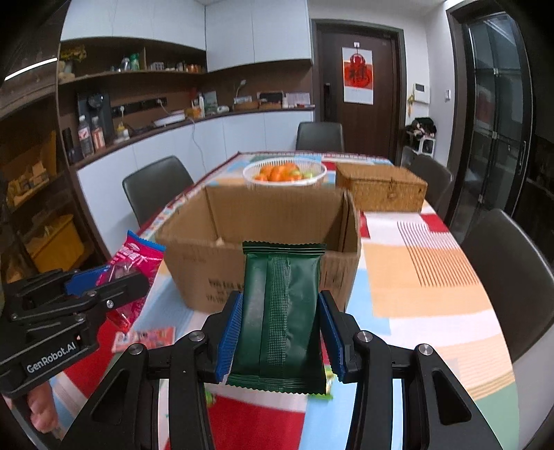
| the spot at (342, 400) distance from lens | 7 in. |
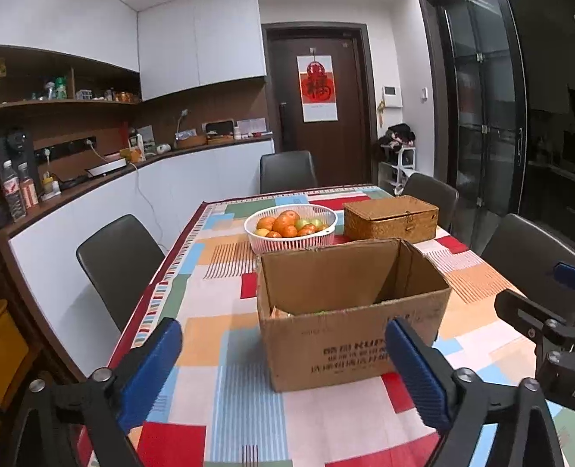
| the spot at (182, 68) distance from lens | 65 in. |
